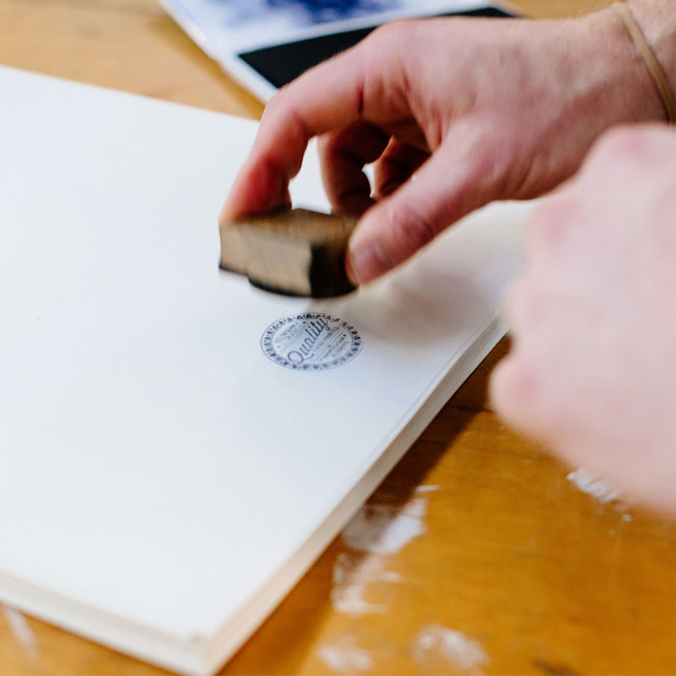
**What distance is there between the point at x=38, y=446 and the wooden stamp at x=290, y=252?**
4.4in

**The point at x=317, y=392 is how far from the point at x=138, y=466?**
2.8in

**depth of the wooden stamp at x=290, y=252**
16.8in

